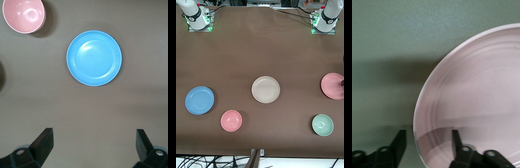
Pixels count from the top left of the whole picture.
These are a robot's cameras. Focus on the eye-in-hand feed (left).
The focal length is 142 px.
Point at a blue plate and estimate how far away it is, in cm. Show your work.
Pixel: (94, 58)
Opposite edges: (66, 58), (121, 58)
Size in the image = 121 - 66 = 55 px
True size: about 20.1 cm
Distance = focal length * true size / size in the image = 142 * 20.1 / 55 = 51.9 cm
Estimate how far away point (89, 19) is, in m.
0.511
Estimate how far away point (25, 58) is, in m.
0.536
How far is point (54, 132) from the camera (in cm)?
58.8
